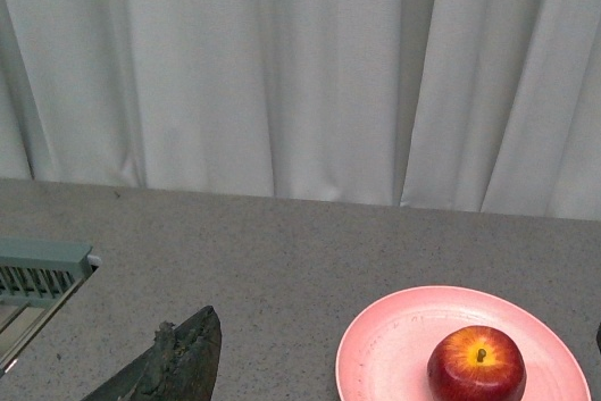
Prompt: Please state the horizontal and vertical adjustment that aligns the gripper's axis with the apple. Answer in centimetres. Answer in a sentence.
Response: To face the apple head-on, the hand should translate 8.0 cm to the right and 20.3 cm down.

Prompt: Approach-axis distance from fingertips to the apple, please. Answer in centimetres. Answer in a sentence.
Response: In the pointing direction, the distance still to close between the jaws and the apple is 17.3 cm.

